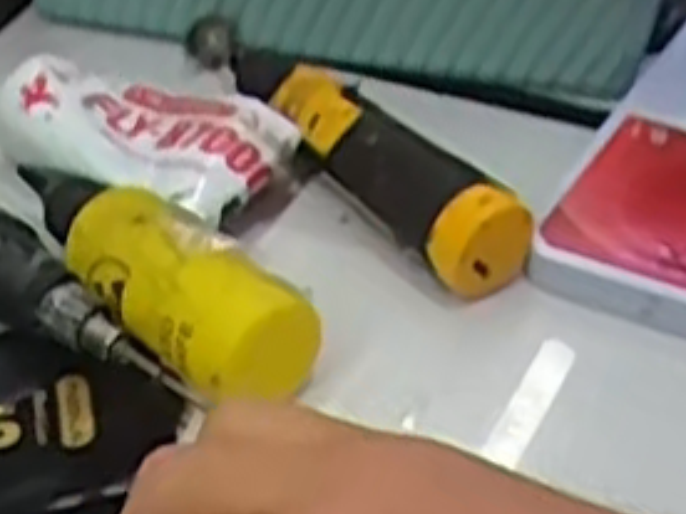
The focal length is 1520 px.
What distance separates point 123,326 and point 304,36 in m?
0.18

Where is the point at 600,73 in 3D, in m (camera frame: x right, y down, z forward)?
(0.090, -0.065, 0.543)

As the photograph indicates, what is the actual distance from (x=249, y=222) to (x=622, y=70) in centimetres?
14.8

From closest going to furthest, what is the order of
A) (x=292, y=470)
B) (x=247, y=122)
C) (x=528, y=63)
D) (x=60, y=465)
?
1. (x=292, y=470)
2. (x=60, y=465)
3. (x=247, y=122)
4. (x=528, y=63)

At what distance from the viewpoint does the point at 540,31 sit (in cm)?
53.7

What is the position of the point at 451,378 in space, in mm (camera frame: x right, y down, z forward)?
(30, 34, 428)

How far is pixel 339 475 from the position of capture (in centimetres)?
28.1

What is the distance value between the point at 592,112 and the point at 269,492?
29.8 centimetres

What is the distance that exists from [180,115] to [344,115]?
2.13 inches

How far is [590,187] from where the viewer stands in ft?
1.54

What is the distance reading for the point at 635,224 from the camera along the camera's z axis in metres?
0.46

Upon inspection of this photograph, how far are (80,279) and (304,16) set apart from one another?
17.0 cm

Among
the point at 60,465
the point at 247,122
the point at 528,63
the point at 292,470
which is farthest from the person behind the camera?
the point at 528,63

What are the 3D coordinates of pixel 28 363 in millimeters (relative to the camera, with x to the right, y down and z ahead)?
(-89, 30, 429)

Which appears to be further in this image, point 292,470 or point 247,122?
point 247,122

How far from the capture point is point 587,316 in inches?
17.38

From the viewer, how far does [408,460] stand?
11.37 inches

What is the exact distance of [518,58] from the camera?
0.55 metres

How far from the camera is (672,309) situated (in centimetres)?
43.4

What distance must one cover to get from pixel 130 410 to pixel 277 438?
104mm

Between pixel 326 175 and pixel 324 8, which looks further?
pixel 324 8

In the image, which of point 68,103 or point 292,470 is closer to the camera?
point 292,470

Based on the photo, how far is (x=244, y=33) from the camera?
57.6 cm
